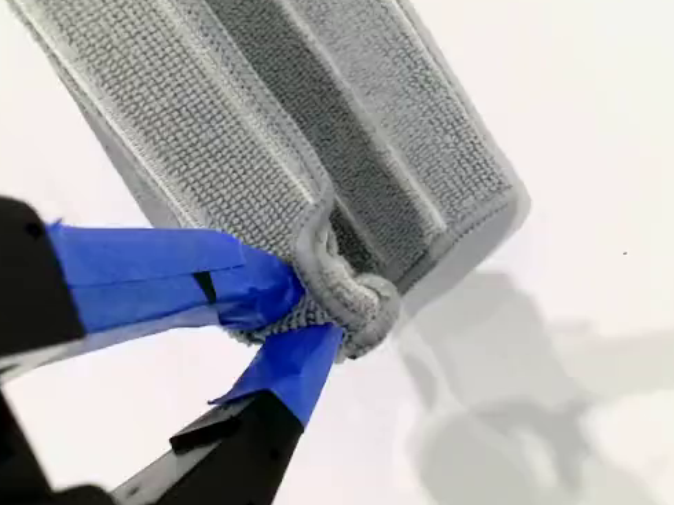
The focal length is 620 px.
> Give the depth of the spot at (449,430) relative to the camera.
20.4 cm.
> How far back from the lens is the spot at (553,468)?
19.0 cm.
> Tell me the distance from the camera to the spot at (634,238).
16.9 cm.
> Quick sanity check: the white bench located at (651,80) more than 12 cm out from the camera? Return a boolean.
True
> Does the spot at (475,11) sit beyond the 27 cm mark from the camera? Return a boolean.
False
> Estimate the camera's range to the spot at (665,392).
17.2 cm.
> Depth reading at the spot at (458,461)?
20.4 cm.
